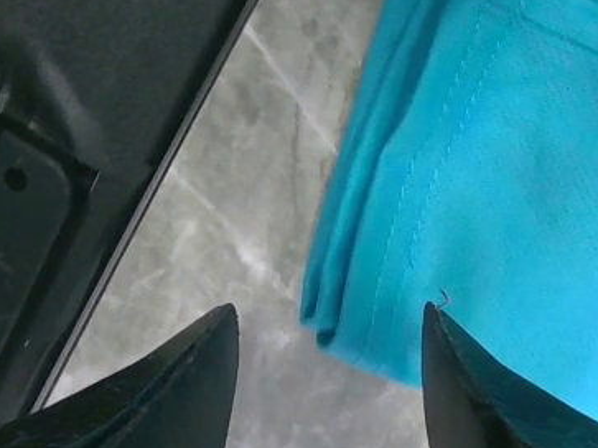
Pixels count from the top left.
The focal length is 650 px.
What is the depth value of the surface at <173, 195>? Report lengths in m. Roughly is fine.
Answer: 0.17 meters, roughly.
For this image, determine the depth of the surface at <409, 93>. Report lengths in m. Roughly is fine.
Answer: I'd estimate 0.15 meters.
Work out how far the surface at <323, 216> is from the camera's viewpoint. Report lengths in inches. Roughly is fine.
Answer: It's 7 inches away.
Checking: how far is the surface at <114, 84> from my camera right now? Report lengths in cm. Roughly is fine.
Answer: 17 centimeters or so.
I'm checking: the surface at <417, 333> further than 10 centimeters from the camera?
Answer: yes
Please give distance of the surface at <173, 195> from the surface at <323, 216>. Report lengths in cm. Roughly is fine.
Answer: Around 4 centimeters, point to point.
